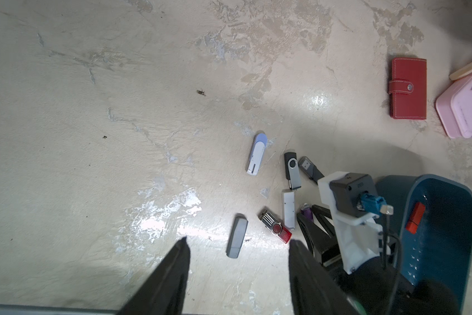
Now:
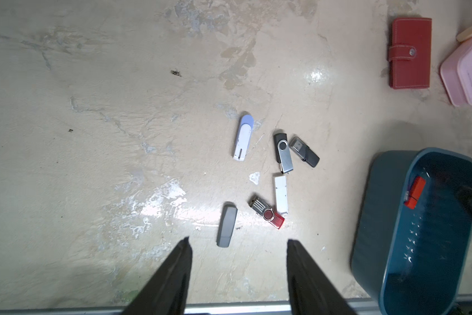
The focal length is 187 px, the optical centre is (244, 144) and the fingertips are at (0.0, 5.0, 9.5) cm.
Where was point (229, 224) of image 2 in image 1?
[239, 235]
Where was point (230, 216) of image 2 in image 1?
[240, 227]
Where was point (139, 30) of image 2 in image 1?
[173, 54]
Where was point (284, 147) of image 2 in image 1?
[294, 165]
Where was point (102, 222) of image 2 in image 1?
[122, 224]
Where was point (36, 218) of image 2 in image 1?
[63, 216]
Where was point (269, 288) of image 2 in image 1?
[273, 304]
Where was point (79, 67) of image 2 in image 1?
[119, 82]
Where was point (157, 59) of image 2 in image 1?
[186, 80]
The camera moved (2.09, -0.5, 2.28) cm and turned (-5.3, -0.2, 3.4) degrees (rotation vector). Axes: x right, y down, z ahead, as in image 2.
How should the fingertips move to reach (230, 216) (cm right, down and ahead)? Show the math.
Same point in image 1: (240, 227)
Lens distortion: small
With the camera's turn undone = (240, 227) rotated by (5.3, 0.2, -3.4) degrees = (245, 207)
Disparity in x = 245 - 230 = 15 px
Pixels from centre = 245 - 244 = 1 px
Depth = (focal length * move right - pixels from centre * move ahead) / disparity = (187 * 2.09 - 1 * 2.28) / 15 = (390.83 - 2.28) / 15 = 388.55 / 15 = 25.9 cm
Right of the camera ~ -1.9 cm
Down from the camera ~ 9.3 cm
Offset = (right, down, depth) - fingertips = (-1.9, 9.3, 25.9) - (0.0, 5.0, 9.5) = (-1.9, 4.3, 16.4) cm
If I closed now, would that point be between the fingertips? no
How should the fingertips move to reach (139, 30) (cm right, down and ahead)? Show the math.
Same point in image 1: (173, 54)
Lens distortion: small
With the camera's turn undone = (173, 54) rotated by (5.3, 0.2, -3.4) degrees = (164, 36)
Disparity in x = 164 - 139 = 25 px
Pixels from centre = 164 - 244 = -80 px
Depth = (focal length * move right - pixels from centre * move ahead) / disparity = (187 * 2.09 - (-80) * 2.28) / 25 = (390.83 - (-182.4)) / 25 = 573.23 / 25 = 22.9 cm
Right of the camera ~ -12.8 cm
Down from the camera ~ -13.1 cm
Offset = (right, down, depth) - fingertips = (-12.8, -13.1, 22.9) - (0.0, 5.0, 9.5) = (-12.8, -18.1, 13.4) cm
If I closed now, would that point be between the fingertips? no
